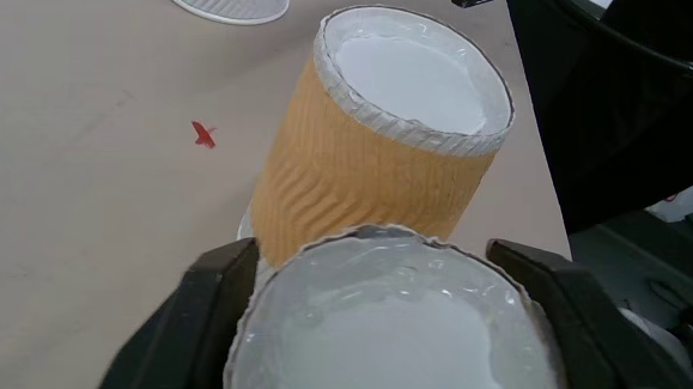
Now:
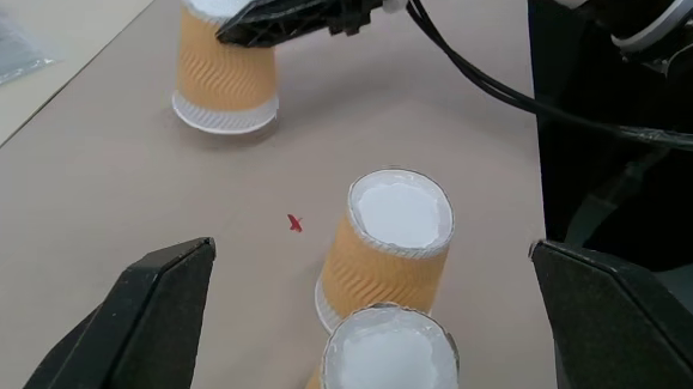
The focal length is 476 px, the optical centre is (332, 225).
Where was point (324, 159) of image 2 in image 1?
[251, 53]
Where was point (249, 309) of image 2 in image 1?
[118, 266]
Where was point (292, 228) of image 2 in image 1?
[199, 141]
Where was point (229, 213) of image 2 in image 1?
[92, 112]
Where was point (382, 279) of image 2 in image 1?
[382, 200]
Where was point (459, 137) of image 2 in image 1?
hidden
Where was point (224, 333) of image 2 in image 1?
[66, 309]
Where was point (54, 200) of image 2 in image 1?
out of view
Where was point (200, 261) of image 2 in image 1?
on the gripper
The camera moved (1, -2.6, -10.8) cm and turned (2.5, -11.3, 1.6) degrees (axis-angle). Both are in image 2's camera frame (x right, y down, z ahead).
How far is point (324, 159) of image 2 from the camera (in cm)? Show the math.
Match in image 1: (251, 53)
Lens distortion: small
Corrected for the turn = (251, 53) rotated by (-2.5, 11.3, -1.6) degrees = (342, 79)
Disparity in y = 79 - 159 = -80 px
Pixels from centre = 79 - 225 = -146 px
Depth = (focal length * move down - pixels from centre * move ahead) / disparity = (476 * (-2.6) - (-146) * (-10.8)) / (-80) = (-1237.6 - 1576.8) / (-80) = -2814.4 / (-80) = 35.2 cm
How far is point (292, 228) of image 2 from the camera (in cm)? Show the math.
Match in image 1: (199, 141)
Lens distortion: small
Corrected for the turn = (199, 141) rotated by (-2.5, 11.3, -1.6) degrees = (295, 167)
Disparity in y = 167 - 228 = -61 px
Pixels from centre = 167 - 225 = -58 px
Depth = (focal length * move down - pixels from centre * move ahead) / disparity = (476 * (-2.6) - (-58) * (-10.8)) / (-61) = (-1237.6 - 626.4) / (-61) = -1864 / (-61) = 30.6 cm
